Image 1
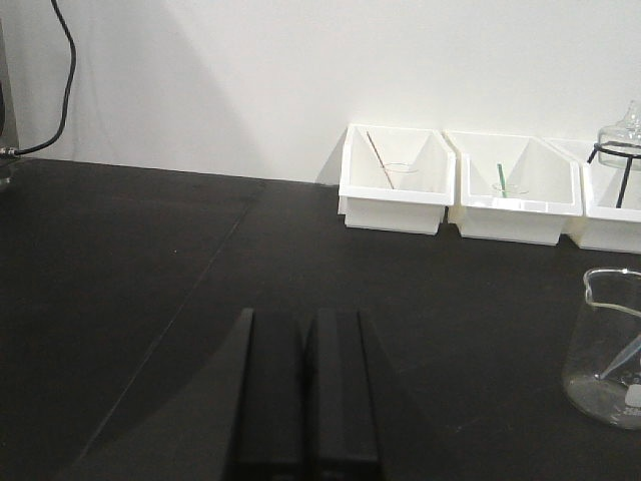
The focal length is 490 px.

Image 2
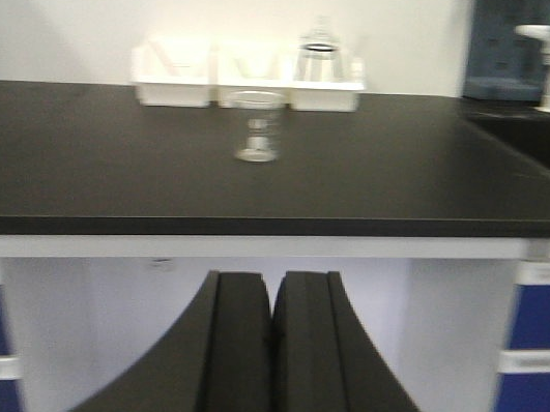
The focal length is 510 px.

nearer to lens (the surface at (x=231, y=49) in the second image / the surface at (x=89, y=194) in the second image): surface at (x=89, y=194) in the second image
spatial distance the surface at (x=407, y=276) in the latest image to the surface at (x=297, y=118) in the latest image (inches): 16.6
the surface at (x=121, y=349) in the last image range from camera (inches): 43.4
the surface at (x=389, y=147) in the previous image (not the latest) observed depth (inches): 33.5
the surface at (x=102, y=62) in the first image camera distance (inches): 33.9
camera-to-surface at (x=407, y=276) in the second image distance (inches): 44.5
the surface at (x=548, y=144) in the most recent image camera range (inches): 46.0
